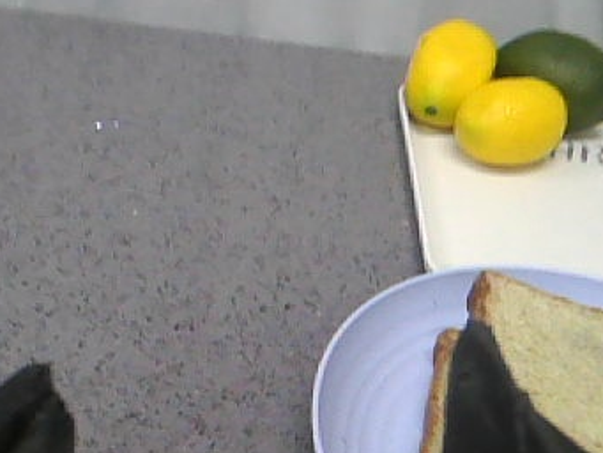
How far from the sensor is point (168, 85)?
62.5 centimetres

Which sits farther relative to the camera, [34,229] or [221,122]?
[221,122]

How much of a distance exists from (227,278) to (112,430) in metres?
0.12

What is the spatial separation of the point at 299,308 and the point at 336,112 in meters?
0.23

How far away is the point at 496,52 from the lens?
23.75 inches

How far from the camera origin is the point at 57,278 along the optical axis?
42.9cm

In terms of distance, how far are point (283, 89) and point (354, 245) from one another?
20.0 centimetres

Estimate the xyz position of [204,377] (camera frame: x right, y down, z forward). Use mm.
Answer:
(-43, 67, 384)

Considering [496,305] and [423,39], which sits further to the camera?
[423,39]

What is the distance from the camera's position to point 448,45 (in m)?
0.59

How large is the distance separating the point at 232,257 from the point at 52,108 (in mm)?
195

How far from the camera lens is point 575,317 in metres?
0.37

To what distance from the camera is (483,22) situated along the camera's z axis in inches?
28.45

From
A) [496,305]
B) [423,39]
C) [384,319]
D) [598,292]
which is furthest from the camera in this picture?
[423,39]

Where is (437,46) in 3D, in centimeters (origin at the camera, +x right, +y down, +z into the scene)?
(9.3, -12.2, 59.6)

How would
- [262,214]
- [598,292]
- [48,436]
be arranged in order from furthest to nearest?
[262,214] > [598,292] > [48,436]

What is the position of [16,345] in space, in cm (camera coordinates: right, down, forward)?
(-12.8, 5.4, 38.6)

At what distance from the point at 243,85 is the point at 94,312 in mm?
277

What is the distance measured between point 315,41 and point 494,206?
0.856 ft

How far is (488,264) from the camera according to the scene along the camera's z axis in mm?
483

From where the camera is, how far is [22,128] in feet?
1.79

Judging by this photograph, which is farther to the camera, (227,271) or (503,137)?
(503,137)

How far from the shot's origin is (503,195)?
0.55 metres
